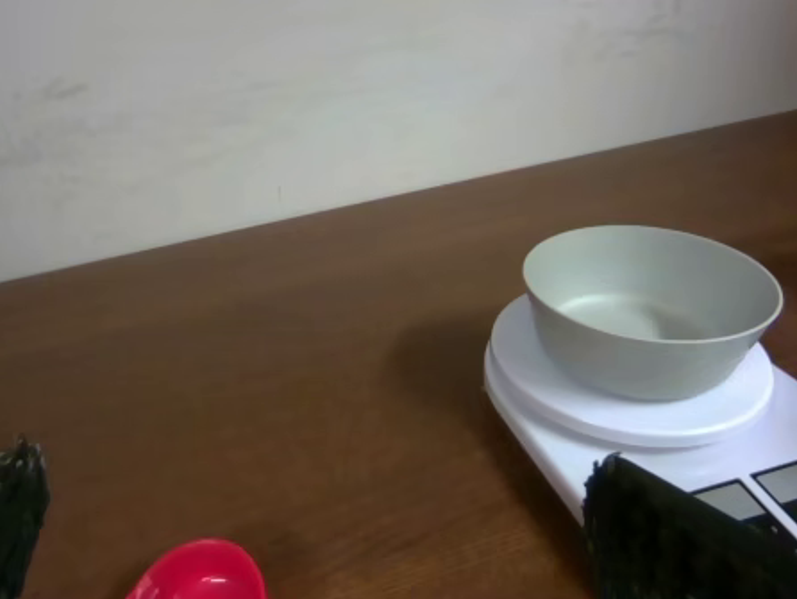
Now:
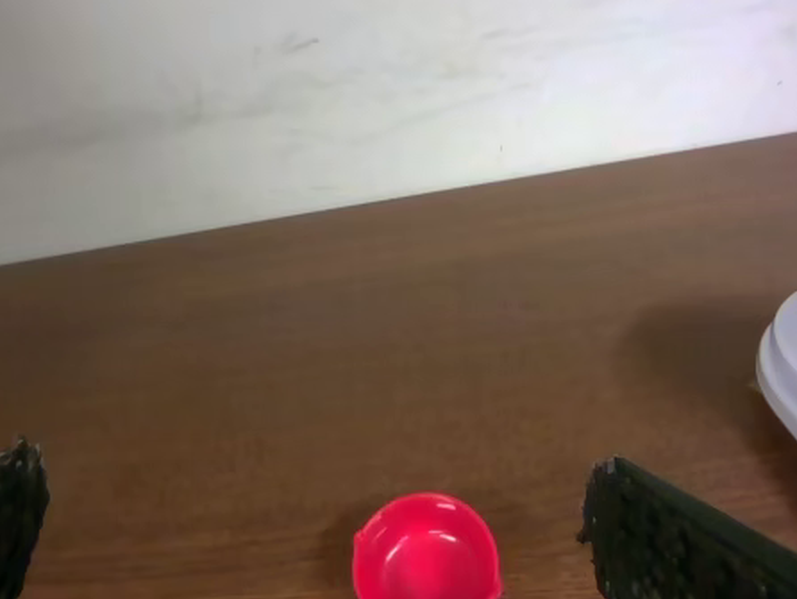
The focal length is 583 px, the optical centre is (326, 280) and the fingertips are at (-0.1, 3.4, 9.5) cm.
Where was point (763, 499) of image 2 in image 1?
[490, 487]
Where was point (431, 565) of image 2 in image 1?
out of view
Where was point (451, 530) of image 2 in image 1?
[223, 573]
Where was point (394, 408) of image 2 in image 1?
[176, 455]
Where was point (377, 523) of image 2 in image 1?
[150, 583]
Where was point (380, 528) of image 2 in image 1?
[153, 590]
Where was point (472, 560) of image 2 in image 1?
out of view
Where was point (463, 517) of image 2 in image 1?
[235, 558]
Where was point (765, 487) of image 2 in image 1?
[492, 476]
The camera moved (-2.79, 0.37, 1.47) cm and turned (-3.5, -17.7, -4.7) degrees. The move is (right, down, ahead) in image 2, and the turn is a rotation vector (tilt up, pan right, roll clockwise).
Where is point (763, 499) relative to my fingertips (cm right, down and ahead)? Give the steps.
Same point in image 1: (490, 487)
Lens distortion: too large to triangulate
Depth ≈ 25.5 cm
Right of the camera ≈ 19.5 cm
Down from the camera ≈ 9.8 cm
From the fingertips = (right, down, depth) - fingertips = (19.5, 9.8, 25.5) - (-0.1, 3.4, 9.5) = (19.6, 6.4, 16.0) cm
Would the fingertips close on that exact spot? no
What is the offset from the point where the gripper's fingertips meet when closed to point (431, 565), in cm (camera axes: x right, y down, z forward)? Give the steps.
Same point in image 1: out of view, so can't triangulate
Depth ≈ 24.9 cm
Right of the camera = (x - centre x) × depth / focal length = (431 - 326) × 24.9 / 583 = 4.5 cm
Down from the camera = (y - centre y) × depth / focal length = (565 - 280) × 24.9 / 583 = 12.2 cm
From the fingertips = (right, down, depth) - fingertips = (4.5, 12.2, 24.9) - (-0.1, 3.4, 9.5) = (4.6, 8.8, 15.4) cm
Would the fingertips close on that exact spot? no
